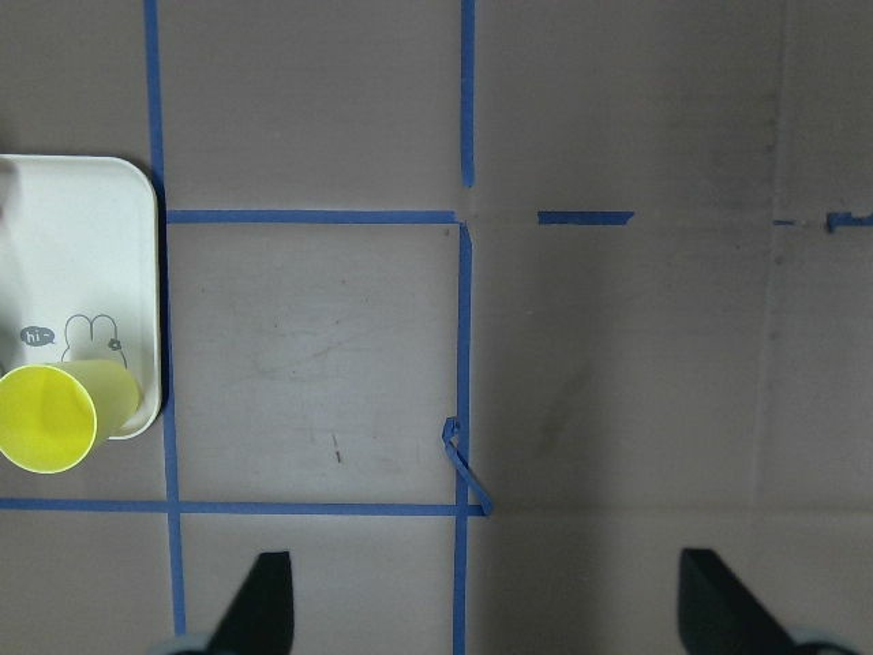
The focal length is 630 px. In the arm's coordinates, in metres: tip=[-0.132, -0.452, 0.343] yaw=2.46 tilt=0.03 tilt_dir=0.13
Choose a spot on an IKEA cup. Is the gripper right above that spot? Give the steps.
IKEA cup: pixel (62, 408)
Spot straight below the gripper: (464, 347)
Offset right in the picture ~ -0.308 m
Offset up in the picture ~ -0.041 m
Picture right, in the arm's axes = (cos(yaw), sin(yaw)) = (cos(2.46), sin(2.46)) = (-0.777, 0.630)
Picture up, in the arm's axes = (-sin(yaw), cos(yaw)) = (-0.630, -0.777)
Move = offset right * picture right + offset up * picture up = -0.308 * (-0.777, 0.630) + (-0.041) * (-0.630, -0.777) = (0.265, -0.162) m
Goal = tip + move = (-0.132, -0.452) + (0.265, -0.162) = (0.133, -0.614) m
Length of the move = sqrt(0.265**2 + (-0.162)**2) = 0.311 m
Lined up (within 0.02 m)? 0.311 >= 0.02, so no
